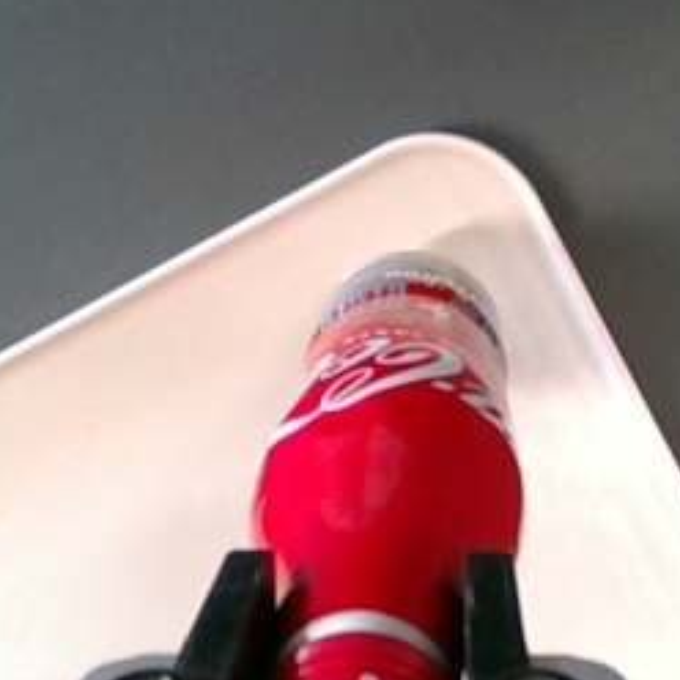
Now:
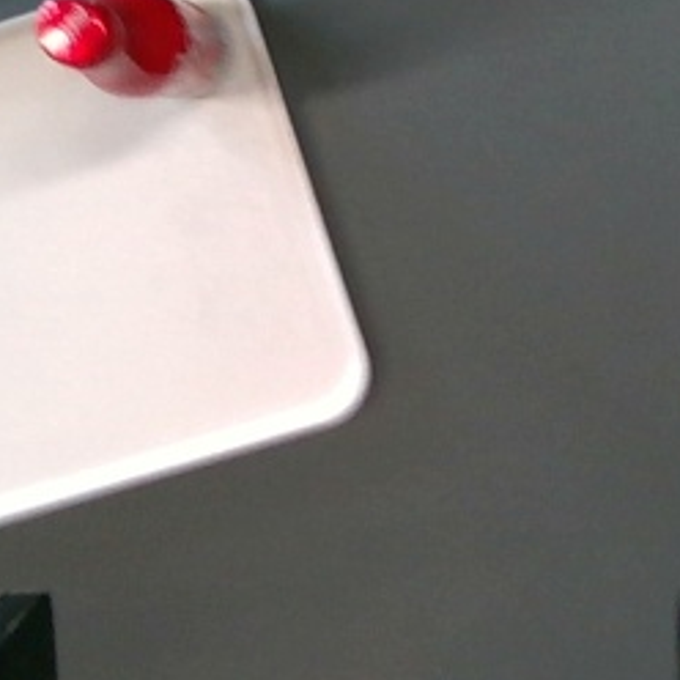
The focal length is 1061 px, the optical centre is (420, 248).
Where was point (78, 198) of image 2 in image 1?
hidden
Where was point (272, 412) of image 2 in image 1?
out of view
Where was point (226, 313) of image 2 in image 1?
out of view
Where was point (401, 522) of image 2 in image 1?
out of view
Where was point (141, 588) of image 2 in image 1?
out of view
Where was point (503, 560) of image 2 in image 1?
out of view
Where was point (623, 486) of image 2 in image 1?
out of view
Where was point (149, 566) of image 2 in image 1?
out of view
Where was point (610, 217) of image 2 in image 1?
out of view
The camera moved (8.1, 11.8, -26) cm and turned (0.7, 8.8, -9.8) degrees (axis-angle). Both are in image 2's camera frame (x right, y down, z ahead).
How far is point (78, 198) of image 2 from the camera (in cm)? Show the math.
Same point in image 1: hidden, so can't triangulate
Estimated depth: about 59.1 cm
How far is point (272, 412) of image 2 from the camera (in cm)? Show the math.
Same point in image 1: out of view, so can't triangulate
Estimated depth: about 60.7 cm
